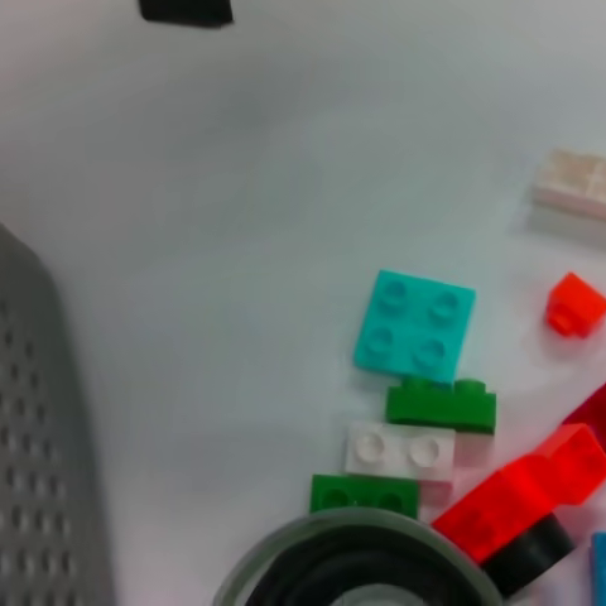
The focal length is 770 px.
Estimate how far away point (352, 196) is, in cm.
25.7
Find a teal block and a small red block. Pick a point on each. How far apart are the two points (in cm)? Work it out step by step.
Teal block: pixel (415, 321), depth: about 23.1 cm
Small red block: pixel (578, 308), depth: about 22.0 cm
Offset in the image plane: about 4.5 cm
Depth offset = 23.1 - 22.0 = 1.1 cm
Distance = sqrt(offset in the image plane^2 + depth offset^2) = sqrt(4.5^2 + 1.1^2) = 4.6 cm
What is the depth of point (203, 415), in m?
0.241
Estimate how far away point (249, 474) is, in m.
0.233
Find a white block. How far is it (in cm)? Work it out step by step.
Location: (394, 451)
Edge pixels: (347, 446), (454, 457)
Span in the image = sqrt((454 - 347)^2 + (457 - 446)^2) = 108 px
True span: about 3.0 cm
Depth = focal length * true span / span in the image = 770 * 3.0 / 108 = 21.4 cm
